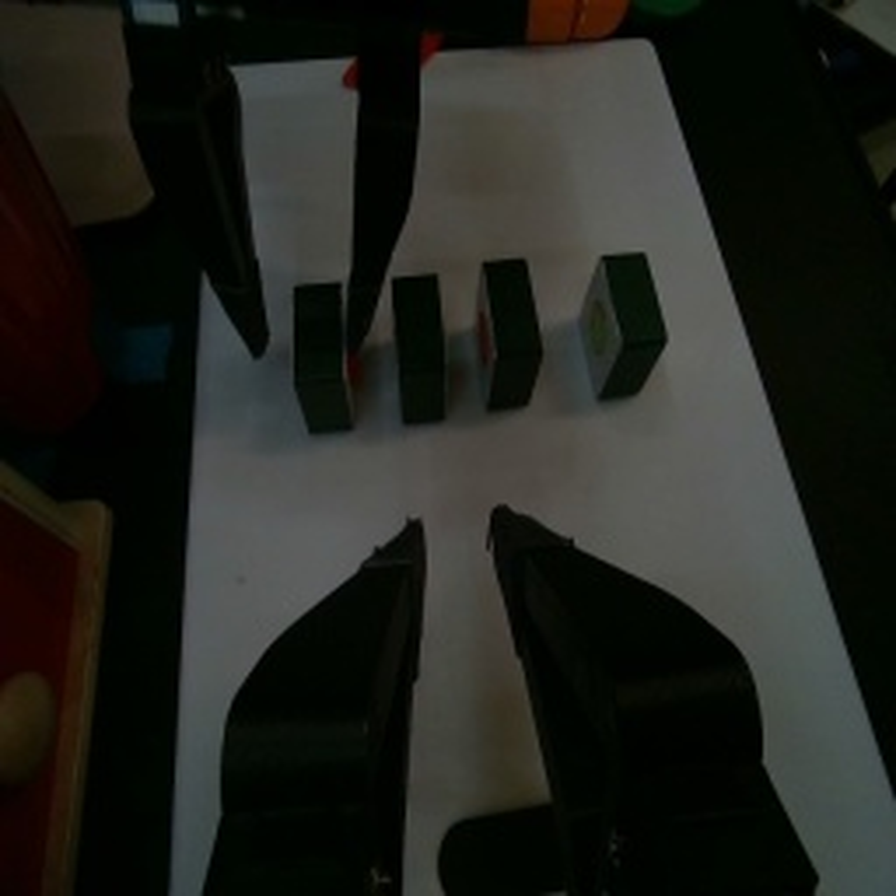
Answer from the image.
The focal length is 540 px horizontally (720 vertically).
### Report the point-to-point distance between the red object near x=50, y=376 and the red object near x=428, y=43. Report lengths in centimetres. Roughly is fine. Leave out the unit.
22

